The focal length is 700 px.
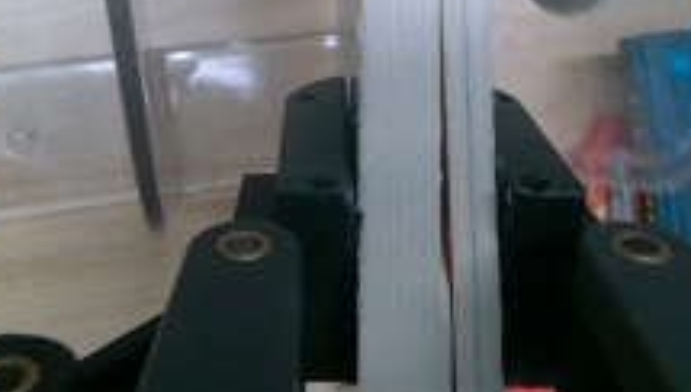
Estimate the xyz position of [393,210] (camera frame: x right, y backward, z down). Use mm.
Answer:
(6, -82, 2)

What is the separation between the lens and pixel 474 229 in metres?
0.08

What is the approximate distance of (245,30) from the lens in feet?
0.73

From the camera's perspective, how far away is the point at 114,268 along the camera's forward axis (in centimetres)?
21.9

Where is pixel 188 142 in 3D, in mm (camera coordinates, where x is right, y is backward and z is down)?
(-50, -221, -17)

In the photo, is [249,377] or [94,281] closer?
[249,377]

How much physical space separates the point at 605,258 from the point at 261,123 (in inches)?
6.48

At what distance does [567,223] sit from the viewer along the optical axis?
81 millimetres

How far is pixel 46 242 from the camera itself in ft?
0.70

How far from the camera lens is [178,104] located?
0.719ft

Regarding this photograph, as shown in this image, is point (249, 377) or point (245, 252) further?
point (245, 252)

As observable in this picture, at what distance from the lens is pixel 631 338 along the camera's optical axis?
2.50 inches

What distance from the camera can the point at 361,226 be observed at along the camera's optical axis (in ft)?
0.27

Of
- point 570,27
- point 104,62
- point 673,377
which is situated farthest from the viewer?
point 570,27

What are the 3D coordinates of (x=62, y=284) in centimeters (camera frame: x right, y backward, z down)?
(-8.7, -21.6, 2.7)

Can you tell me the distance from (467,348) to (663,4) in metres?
0.22

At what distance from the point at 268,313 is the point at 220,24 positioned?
172mm

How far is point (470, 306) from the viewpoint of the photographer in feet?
0.27

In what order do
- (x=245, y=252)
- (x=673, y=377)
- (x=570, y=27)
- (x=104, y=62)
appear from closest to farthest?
(x=673, y=377) < (x=245, y=252) < (x=104, y=62) < (x=570, y=27)

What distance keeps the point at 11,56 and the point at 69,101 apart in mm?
22

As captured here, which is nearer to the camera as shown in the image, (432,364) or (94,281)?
(432,364)

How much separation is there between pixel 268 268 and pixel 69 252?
0.16m

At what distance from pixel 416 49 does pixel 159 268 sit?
0.519 ft
